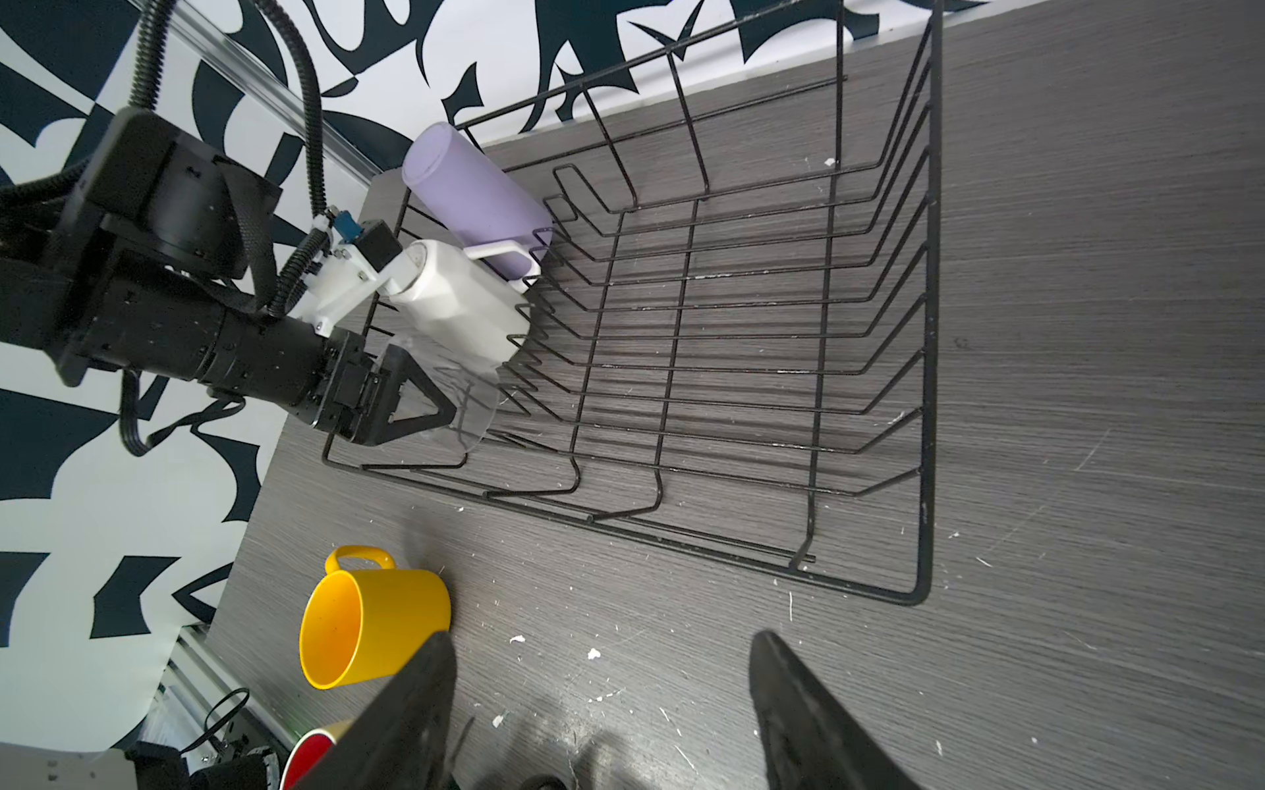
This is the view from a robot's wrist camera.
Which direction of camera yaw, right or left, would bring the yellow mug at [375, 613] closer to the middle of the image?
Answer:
Left.
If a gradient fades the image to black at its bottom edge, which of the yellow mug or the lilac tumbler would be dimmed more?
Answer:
The yellow mug.
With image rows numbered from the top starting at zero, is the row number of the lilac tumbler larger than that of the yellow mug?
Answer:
No.
